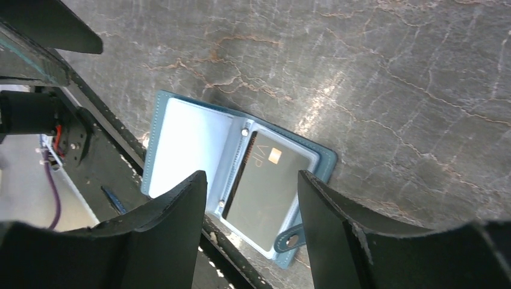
Prompt: does the grey VIP card sit more than 40 mm away from the gripper's straight-ahead line? Answer yes or no.
Response: yes

Prompt: Does the card holder at pixel (197, 141) lie more than 40 mm from the gripper's line of approach? Answer yes or no.
Response: yes

Prompt: gripper goes 30 mm forward, fingertips short of the card holder at pixel (197, 141)? Answer yes or no.
Response: yes

Prompt: moving the gripper 9 mm forward: do the fingertips end up past the grey VIP card? Answer yes or no.
Response: no

